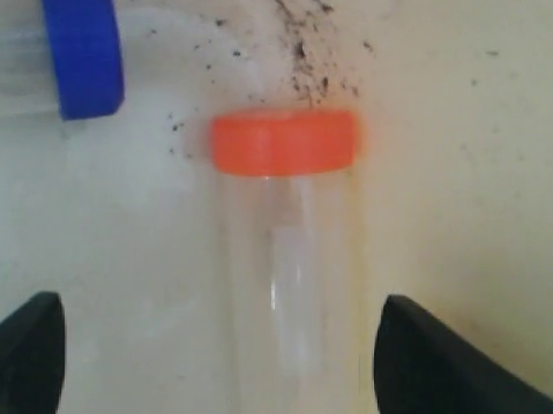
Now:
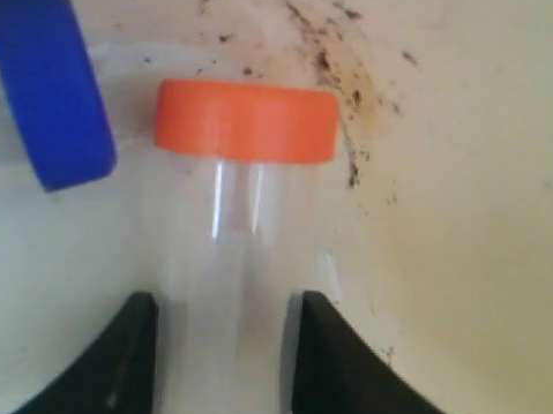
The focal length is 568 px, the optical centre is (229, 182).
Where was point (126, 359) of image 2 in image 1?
on the gripper
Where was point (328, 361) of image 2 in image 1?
on the gripper
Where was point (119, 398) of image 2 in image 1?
on the gripper
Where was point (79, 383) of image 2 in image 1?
on the gripper
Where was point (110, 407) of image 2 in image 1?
on the gripper
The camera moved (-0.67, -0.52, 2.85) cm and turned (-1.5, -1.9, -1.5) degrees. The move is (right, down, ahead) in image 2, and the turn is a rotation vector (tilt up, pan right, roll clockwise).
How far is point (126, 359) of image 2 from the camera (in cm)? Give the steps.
Match in image 1: it moves with the camera, so can't triangulate
Estimated depth ≈ 8.8 cm
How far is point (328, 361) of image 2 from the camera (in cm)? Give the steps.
Match in image 1: it moves with the camera, so can't triangulate
Estimated depth ≈ 9.0 cm
